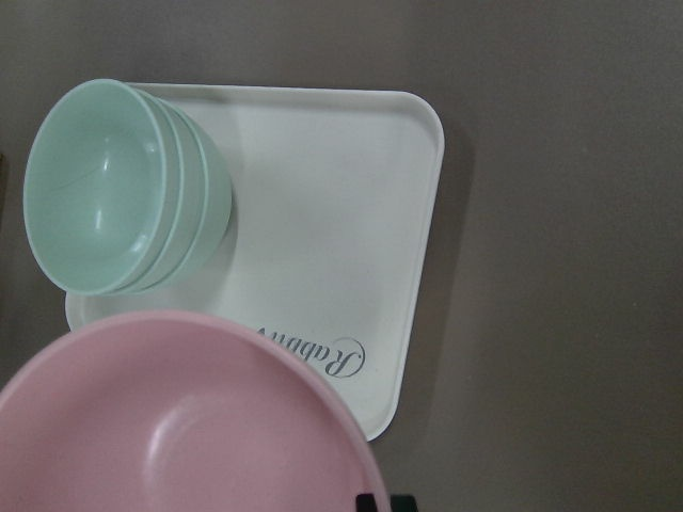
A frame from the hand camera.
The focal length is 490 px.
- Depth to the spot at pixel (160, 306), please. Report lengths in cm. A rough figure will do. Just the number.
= 39
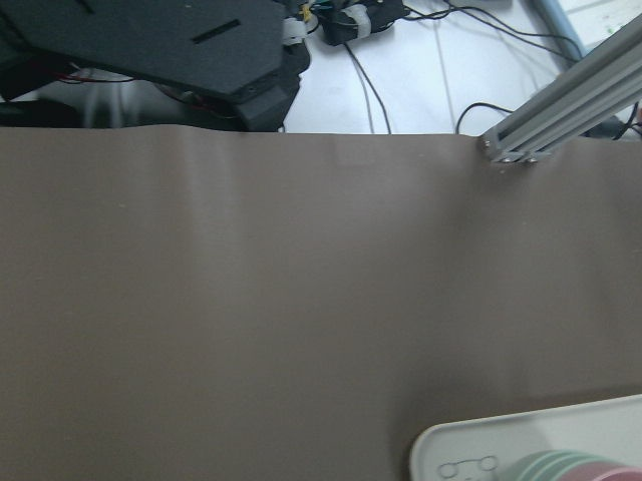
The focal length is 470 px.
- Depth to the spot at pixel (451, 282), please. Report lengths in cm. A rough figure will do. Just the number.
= 46
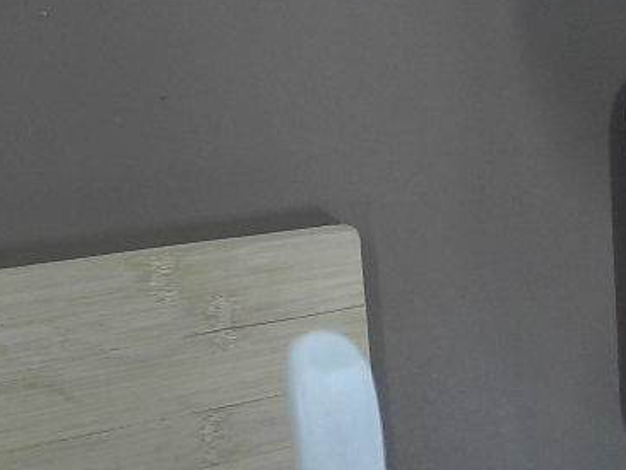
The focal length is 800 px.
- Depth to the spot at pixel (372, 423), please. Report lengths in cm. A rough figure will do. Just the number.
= 16
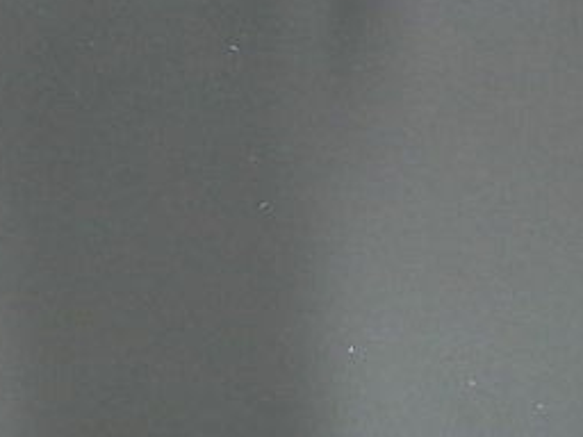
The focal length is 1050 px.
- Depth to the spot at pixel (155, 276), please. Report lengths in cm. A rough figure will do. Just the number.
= 34
